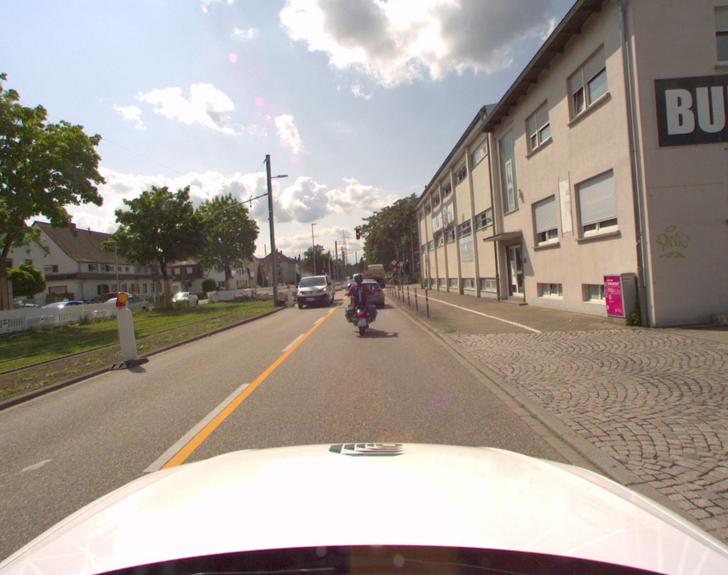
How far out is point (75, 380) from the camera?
801cm

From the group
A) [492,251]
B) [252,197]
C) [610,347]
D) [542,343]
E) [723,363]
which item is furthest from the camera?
[252,197]

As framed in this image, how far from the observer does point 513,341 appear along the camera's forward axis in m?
9.25

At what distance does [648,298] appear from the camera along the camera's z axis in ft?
31.4

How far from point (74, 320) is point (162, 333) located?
9706mm

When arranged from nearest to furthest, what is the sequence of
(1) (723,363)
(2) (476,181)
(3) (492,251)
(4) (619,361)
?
1. (1) (723,363)
2. (4) (619,361)
3. (3) (492,251)
4. (2) (476,181)

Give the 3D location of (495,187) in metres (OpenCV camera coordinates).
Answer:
(5.64, -4.25, 19.24)

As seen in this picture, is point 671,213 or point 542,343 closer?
point 542,343

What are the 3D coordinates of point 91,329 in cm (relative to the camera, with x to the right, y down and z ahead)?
(-1285, 194, 2111)

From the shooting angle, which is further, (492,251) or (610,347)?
(492,251)

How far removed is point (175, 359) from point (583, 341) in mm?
8373

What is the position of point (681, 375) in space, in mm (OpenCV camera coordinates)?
(3942, 1075, 5667)

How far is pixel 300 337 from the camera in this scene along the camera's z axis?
1191cm

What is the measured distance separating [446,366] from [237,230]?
44.6 metres

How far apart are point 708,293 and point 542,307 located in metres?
5.83

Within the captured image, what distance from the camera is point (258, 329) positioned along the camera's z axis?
1586 cm

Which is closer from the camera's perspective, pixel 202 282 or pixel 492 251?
pixel 492 251

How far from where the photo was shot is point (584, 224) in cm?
1225

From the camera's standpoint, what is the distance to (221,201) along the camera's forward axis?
51185mm

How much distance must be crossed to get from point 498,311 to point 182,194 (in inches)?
1038

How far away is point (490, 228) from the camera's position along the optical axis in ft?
68.1

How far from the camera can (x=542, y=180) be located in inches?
568

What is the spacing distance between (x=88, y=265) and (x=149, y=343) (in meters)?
48.8
